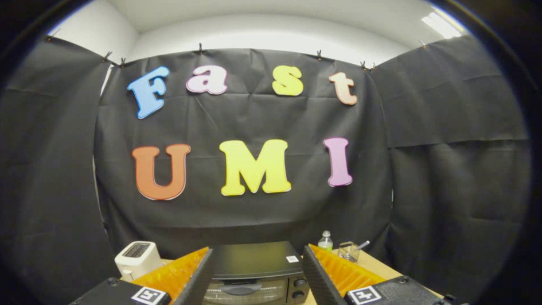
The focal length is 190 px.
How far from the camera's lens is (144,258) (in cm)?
41.3

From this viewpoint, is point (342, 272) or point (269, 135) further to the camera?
point (269, 135)

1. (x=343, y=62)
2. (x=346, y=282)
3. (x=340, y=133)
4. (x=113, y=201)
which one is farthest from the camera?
(x=343, y=62)

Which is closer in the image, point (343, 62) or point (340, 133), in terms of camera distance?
point (340, 133)

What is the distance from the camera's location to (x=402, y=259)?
2.548ft

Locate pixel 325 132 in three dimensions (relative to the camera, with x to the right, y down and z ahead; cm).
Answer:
(30.6, -13.3, 102.9)

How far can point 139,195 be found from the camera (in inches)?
28.18

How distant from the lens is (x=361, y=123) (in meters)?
1.082

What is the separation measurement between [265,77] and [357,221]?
1092 millimetres

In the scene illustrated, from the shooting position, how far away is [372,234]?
940mm

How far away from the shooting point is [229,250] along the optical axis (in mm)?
506

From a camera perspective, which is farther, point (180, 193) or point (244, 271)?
point (180, 193)

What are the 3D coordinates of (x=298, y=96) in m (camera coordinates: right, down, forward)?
(0.163, -0.380, 1.061)

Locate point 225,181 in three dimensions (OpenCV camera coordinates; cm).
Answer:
(-20.8, 15.1, 83.6)

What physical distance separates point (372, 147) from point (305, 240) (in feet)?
2.483

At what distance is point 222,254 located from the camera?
47.8cm

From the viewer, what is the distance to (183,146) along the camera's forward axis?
0.837 m

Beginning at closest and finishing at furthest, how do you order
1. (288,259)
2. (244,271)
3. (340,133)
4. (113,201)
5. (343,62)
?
1. (244,271)
2. (288,259)
3. (113,201)
4. (340,133)
5. (343,62)

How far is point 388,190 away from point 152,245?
4.338 feet

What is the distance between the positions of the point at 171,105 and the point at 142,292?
1.019m

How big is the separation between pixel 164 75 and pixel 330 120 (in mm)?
1021

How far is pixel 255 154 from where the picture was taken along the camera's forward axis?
915 mm

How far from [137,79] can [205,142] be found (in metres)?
0.690
